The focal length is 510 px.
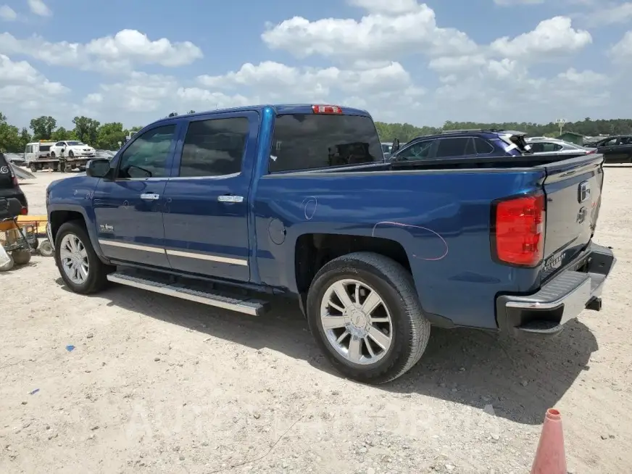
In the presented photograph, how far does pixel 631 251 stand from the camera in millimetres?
7091

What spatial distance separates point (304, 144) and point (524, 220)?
2.22 meters

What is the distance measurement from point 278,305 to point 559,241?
3096 millimetres

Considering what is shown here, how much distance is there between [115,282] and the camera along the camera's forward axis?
5.97m

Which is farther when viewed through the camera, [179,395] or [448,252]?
[179,395]

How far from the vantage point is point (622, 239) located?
25.8 ft

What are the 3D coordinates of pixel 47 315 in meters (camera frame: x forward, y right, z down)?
(5.43, -2.87, 0.84)

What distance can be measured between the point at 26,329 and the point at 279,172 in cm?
308

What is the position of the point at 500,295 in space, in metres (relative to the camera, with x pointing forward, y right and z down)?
(2.97, 1.08, 0.34)

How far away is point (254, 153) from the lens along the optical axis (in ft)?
13.8

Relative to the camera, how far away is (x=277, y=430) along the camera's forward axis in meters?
3.16

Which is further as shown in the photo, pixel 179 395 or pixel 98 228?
pixel 98 228

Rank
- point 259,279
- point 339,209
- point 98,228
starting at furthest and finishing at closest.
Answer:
point 98,228
point 259,279
point 339,209

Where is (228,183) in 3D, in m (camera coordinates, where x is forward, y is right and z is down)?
(4.27, -0.73, -0.45)

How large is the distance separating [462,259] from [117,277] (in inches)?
152

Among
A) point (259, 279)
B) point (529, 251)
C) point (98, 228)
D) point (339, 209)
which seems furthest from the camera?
point (98, 228)

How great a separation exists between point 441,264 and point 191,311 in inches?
125

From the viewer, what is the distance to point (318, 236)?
3875 mm

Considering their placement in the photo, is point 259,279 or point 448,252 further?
point 259,279

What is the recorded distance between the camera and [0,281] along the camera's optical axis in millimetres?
6902

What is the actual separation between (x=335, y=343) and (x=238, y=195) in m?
1.43

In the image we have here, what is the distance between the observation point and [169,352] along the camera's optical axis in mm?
4383

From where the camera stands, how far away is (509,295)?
2.96 metres
